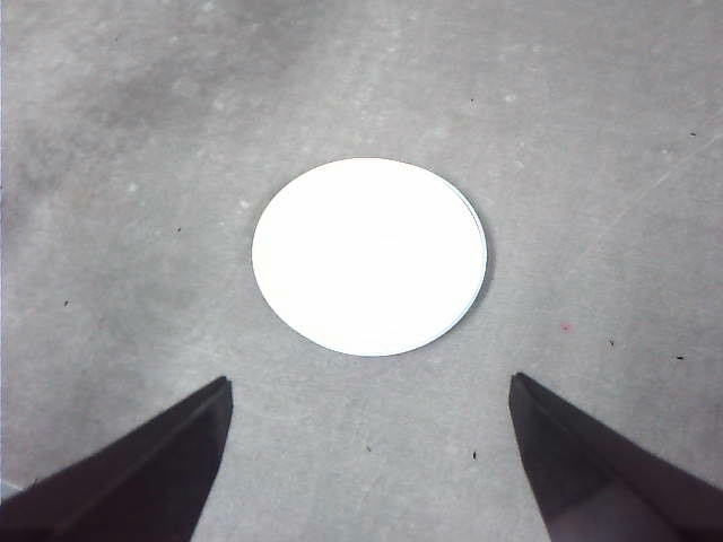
The distance from the camera to the point at (446, 474) is 39.2 cm.
The picture puts the point at (391, 248) at a depth of 48.4 cm.
Measured from the camera, the point at (68, 437) is 42.4 cm away.
From where the picture was taken, the point at (484, 42) is about 61.1 cm away.
